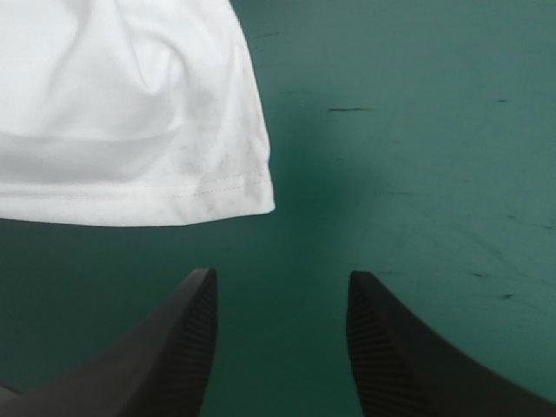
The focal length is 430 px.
Along the viewing direction, how far away is pixel (80, 165)?
Around 20.4cm.
From this vantage point, how far off is the T-shirt at (130, 130)?
Around 20.6cm.
Range to pixel (512, 335)?
Around 22.9cm.
How far away from the viewer does pixel (413, 282) sit?
Around 22.8cm.
